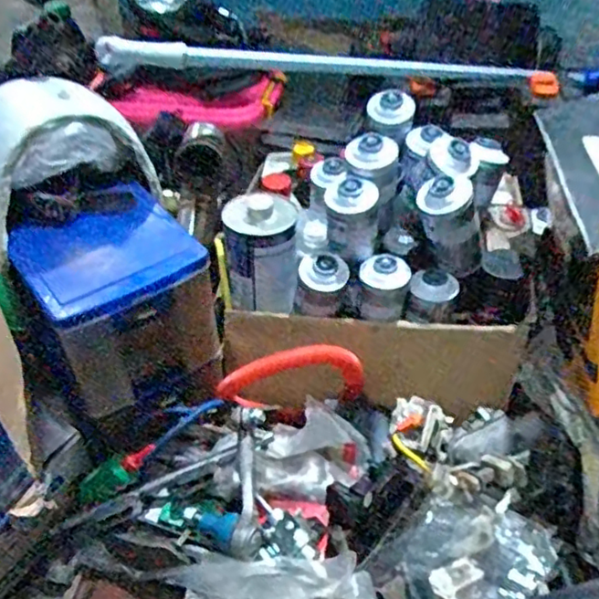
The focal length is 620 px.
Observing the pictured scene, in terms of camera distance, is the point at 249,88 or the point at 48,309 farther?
the point at 249,88

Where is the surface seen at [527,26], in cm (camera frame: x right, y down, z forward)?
(36.5, -43.7, 110.7)

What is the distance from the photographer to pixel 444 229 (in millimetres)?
789

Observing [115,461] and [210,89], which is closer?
[115,461]

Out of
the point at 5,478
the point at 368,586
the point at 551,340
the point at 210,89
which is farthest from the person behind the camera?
the point at 210,89

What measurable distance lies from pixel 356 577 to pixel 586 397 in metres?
0.325

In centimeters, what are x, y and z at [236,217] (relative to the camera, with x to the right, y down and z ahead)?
(-8.1, -10.2, 80.5)

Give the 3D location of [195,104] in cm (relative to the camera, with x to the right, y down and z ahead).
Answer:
(-17.7, -32.3, 107.6)

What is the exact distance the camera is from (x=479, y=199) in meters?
0.851

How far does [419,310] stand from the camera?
2.688 feet

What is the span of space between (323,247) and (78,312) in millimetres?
371

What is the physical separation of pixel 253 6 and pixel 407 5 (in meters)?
0.266

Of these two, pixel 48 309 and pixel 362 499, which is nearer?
pixel 48 309

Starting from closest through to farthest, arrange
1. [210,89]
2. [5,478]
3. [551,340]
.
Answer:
[5,478] < [551,340] < [210,89]

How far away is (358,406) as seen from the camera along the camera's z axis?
2.730 ft

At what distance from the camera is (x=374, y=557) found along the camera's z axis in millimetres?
711

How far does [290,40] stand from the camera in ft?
3.937

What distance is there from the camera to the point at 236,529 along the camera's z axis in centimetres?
64.6

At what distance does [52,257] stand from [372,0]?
791 millimetres

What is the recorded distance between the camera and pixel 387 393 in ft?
2.751

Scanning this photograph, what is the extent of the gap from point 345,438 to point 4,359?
42.0 cm

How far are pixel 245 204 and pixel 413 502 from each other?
421 mm

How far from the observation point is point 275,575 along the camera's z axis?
62.4 centimetres
